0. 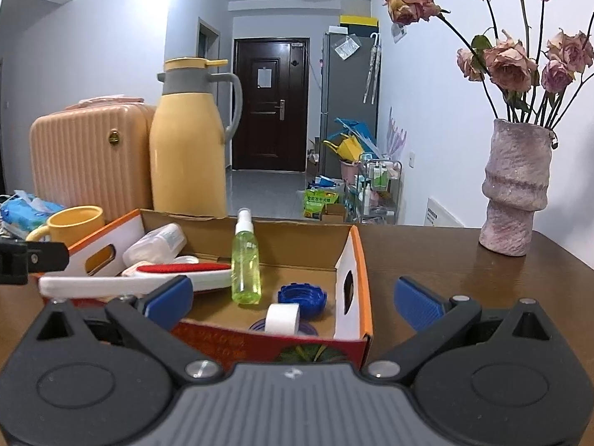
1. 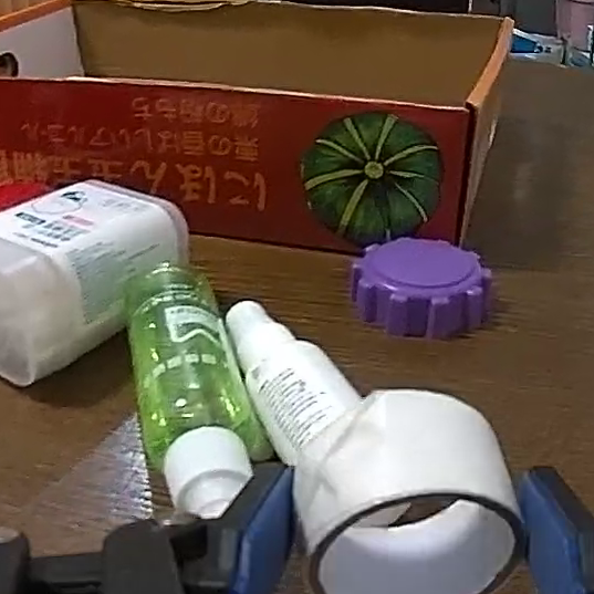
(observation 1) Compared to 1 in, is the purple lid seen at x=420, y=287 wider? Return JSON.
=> {"result": true}
